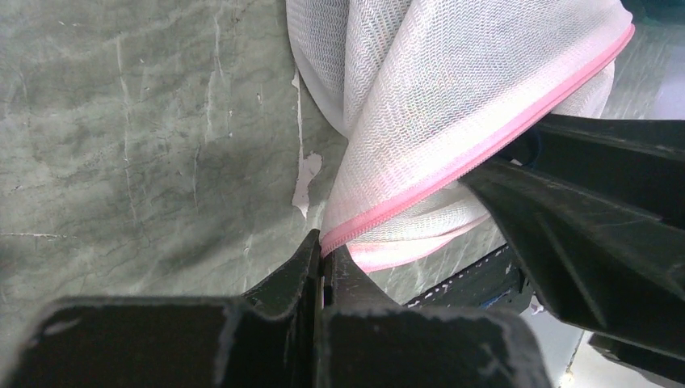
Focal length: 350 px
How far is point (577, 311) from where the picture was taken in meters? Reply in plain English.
Somewhere near 0.128 meters.

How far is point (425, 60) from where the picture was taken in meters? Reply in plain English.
Somewhere near 0.104 meters.

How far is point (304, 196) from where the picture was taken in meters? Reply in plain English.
Somewhere near 0.178 meters.

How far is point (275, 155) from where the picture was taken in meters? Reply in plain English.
Somewhere near 0.161 meters.

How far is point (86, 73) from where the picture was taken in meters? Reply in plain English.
Somewhere near 0.110 meters.

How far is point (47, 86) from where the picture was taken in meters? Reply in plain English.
Somewhere near 0.105 meters.

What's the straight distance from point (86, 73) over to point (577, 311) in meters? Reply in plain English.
~0.188 meters

